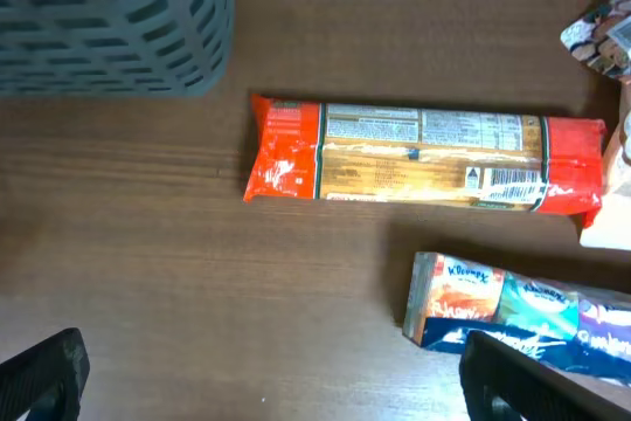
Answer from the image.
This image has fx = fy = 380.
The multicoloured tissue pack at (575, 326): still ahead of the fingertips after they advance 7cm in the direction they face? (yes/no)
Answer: Yes.
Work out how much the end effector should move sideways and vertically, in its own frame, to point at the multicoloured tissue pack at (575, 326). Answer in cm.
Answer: The gripper should go 21.1cm to the right and 11.4cm down.
